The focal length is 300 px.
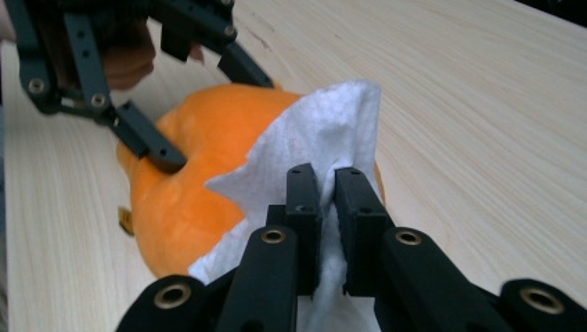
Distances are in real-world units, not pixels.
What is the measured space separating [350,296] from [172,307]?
0.045m

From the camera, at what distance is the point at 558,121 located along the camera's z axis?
260 millimetres

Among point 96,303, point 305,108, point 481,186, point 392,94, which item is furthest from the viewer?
point 392,94

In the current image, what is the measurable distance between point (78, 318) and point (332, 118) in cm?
18.4

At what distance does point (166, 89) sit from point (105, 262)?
177mm

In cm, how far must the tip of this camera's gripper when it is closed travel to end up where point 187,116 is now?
8.0

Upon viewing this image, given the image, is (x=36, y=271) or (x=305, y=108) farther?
(x=36, y=271)

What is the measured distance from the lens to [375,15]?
15.15 inches

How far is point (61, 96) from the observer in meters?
0.132

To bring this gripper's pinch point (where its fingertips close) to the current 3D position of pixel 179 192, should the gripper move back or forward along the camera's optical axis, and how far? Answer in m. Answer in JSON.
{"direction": "forward", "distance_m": 0.020}

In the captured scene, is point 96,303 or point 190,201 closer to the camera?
point 190,201

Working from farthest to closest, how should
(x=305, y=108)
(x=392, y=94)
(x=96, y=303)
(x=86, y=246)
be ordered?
(x=392, y=94) → (x=86, y=246) → (x=96, y=303) → (x=305, y=108)

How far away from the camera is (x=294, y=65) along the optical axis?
32.0cm

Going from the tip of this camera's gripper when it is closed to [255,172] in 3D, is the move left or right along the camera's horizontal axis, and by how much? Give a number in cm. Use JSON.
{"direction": "left", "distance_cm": 2.2}

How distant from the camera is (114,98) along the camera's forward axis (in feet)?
0.965

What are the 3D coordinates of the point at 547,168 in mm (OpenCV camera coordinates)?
(195, 2, 229)

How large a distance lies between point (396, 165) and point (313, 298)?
0.176 meters

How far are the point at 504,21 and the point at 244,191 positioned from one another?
42.6 centimetres

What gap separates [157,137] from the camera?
13.9cm

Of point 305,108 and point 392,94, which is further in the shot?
point 392,94

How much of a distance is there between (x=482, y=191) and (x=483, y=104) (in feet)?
0.336

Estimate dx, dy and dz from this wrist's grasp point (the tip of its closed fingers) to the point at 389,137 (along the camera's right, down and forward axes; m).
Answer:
(0.072, -0.030, 0.140)

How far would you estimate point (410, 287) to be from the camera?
5.4cm

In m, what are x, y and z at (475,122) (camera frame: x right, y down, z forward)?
(0.159, -0.038, 0.261)

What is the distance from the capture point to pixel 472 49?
1.090 ft

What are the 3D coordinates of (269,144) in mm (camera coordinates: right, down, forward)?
(-8, -7, 106)

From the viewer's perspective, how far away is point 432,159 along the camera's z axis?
0.237m
